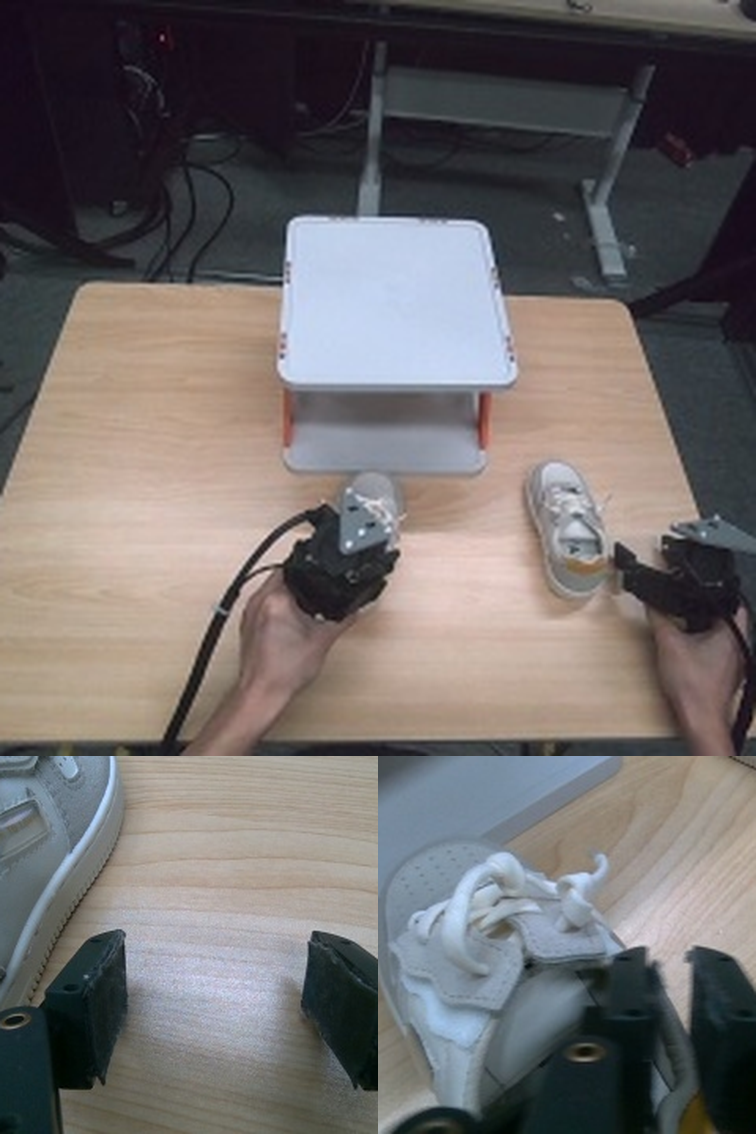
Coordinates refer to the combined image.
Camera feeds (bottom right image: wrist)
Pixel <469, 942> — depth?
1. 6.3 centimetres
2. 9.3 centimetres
2
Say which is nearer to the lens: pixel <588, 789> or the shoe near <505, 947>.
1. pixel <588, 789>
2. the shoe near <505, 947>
2
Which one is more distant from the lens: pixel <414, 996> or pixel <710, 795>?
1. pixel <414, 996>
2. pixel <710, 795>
2
